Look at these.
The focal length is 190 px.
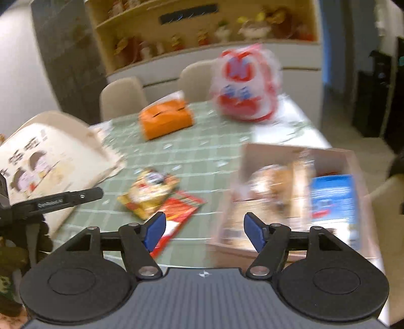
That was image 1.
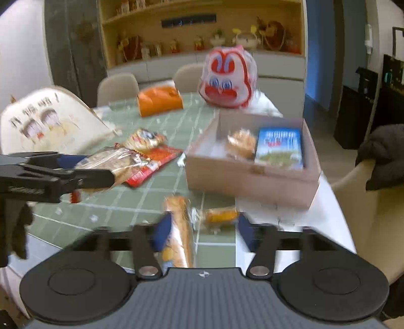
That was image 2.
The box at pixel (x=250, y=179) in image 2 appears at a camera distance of 0.257 meters.
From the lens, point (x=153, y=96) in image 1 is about 1.336 meters away.
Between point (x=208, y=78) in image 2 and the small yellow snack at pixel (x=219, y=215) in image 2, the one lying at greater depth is point (x=208, y=78) in image 2.
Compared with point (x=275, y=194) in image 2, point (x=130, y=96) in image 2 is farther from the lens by 1.048 meters.
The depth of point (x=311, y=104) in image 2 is 2.867 meters.
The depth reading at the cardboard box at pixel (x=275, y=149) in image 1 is 0.302 meters.
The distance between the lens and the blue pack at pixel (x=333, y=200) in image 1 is 0.221 meters.
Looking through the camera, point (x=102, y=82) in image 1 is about 1.371 meters away.
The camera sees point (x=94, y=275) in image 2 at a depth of 0.048 meters.
